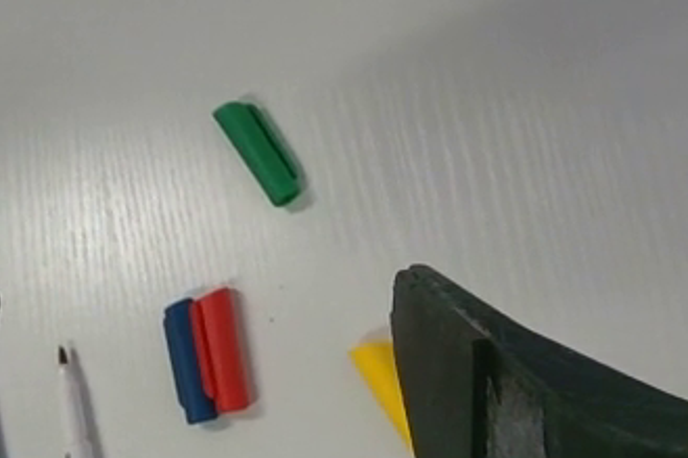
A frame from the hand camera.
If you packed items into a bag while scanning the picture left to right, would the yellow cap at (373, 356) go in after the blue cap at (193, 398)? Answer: Yes
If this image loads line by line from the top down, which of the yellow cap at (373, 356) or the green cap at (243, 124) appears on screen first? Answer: The green cap
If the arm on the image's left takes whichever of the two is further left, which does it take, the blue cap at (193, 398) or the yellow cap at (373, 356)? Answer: The blue cap
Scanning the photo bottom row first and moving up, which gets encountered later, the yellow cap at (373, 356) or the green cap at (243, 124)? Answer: The green cap
